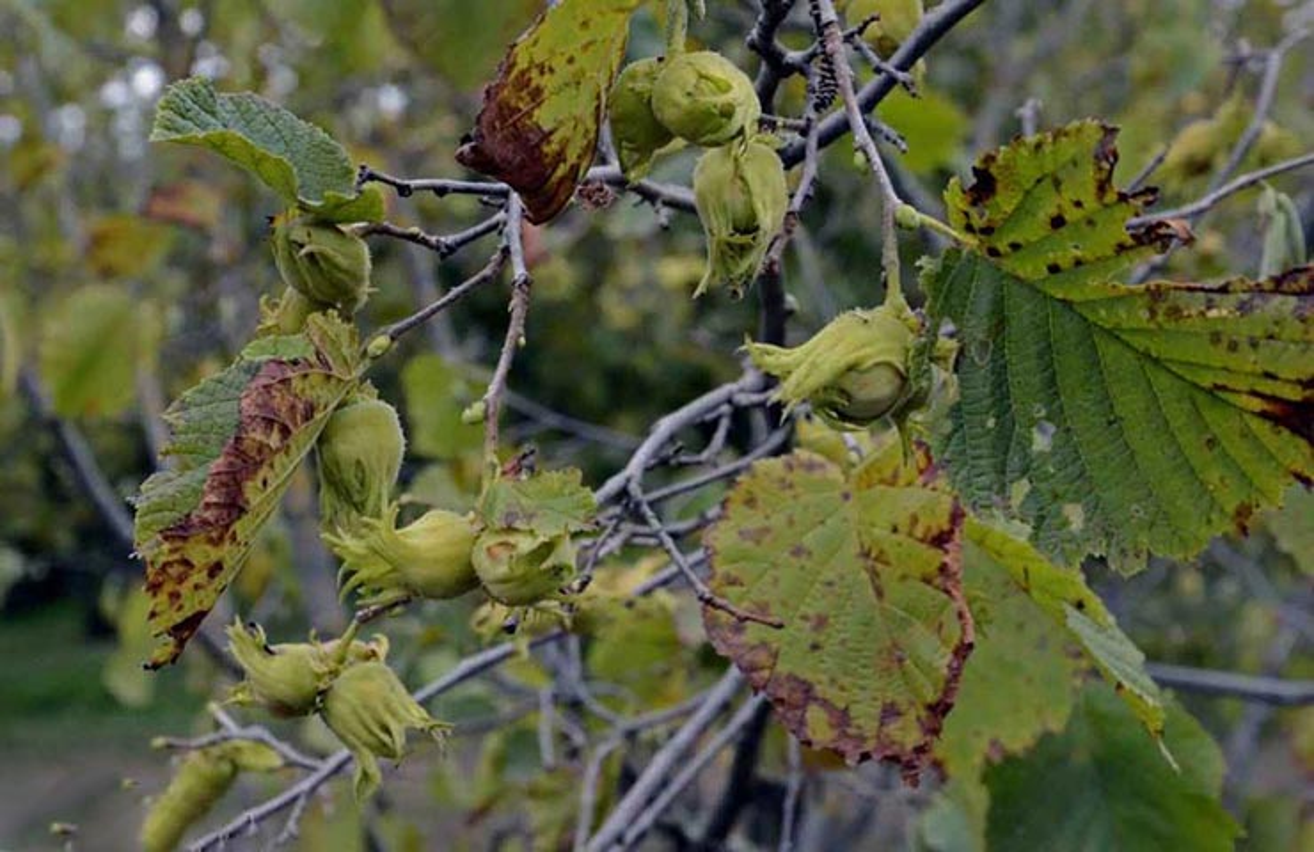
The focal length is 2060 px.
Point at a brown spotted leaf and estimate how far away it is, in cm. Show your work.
Location: (1112, 366)
Edges: (973, 171), (1233, 526)
Size in the image = √((1233 − 973)² + (526 − 171)²) = 440 px
Real size ≈ 8.7 cm
Depth = focal length × real size ÷ size in the image = 2060 × 8.7 ÷ 440 = 40.7 cm
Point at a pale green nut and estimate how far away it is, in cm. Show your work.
Location: (846, 366)
Edges: (759, 368), (910, 354)
Size in the image = √((910 − 759)² + (368 − 354)²) = 152 px
Real size ≈ 2.8 cm
Depth = focal length × real size ÷ size in the image = 2060 × 2.8 ÷ 152 = 37.9 cm
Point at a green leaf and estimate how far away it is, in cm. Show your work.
Location: (235, 467)
Edges: (150, 666), (324, 315)
Size in the image = √((324 − 150)² + (666 − 315)²) = 392 px
Real size ≈ 7.3 cm
Depth = focal length × real size ÷ size in the image = 2060 × 7.3 ÷ 392 = 38.4 cm
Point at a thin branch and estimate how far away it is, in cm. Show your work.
Location: (512, 325)
Edges: (490, 457), (519, 197)
Size in the image = √((519 − 490)² + (457 − 197)²) = 262 px
Real size ≈ 4.9 cm
Depth = focal length × real size ÷ size in the image = 2060 × 4.9 ÷ 262 = 38.5 cm
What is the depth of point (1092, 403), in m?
0.41
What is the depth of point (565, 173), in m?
0.37
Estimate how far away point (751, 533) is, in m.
0.43
